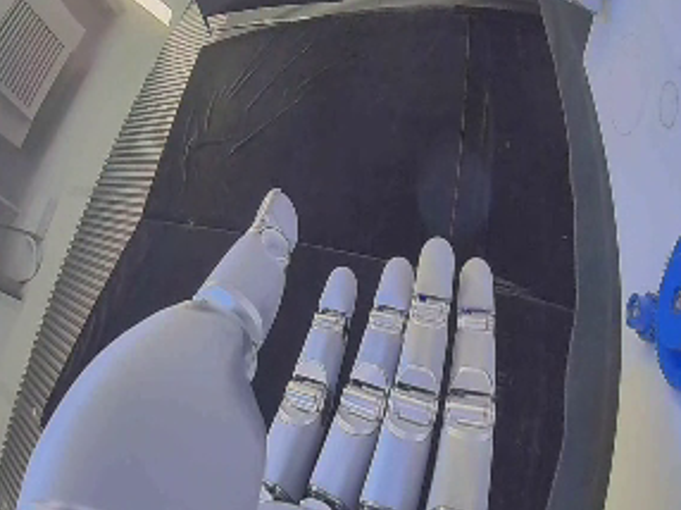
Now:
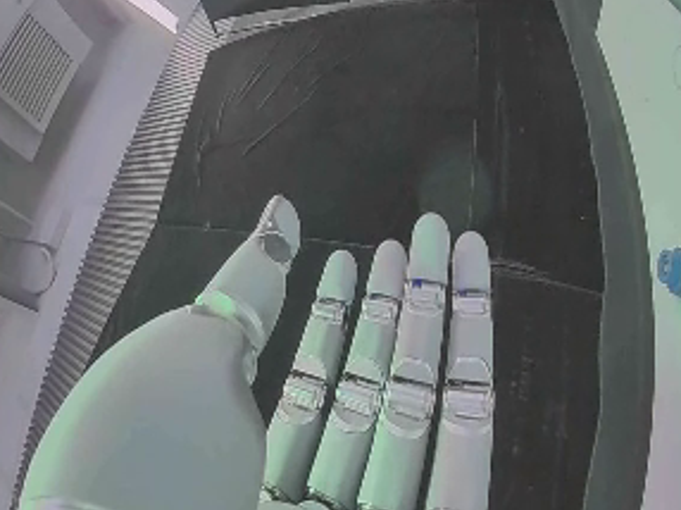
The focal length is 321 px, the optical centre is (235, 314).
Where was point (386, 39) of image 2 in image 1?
[378, 46]
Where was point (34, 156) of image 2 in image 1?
[22, 142]
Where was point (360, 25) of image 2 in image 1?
[352, 29]
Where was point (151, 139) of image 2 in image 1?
[139, 132]
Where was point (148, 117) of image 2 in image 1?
[138, 110]
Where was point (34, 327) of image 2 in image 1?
[17, 316]
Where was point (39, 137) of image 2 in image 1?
[27, 123]
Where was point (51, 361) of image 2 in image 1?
[33, 351]
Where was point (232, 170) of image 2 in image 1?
[218, 168]
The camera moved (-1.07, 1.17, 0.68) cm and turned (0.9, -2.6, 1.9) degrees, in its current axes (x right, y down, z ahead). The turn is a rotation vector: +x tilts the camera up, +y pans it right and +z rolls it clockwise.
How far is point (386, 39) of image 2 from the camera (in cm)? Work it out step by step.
Match in image 1: (378, 46)
Lens distortion: too large to triangulate
Estimated depth ≈ 80.9 cm
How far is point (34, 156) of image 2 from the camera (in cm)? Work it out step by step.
Match in image 1: (22, 142)
Lens distortion: too large to triangulate
Estimated depth ≈ 164.6 cm
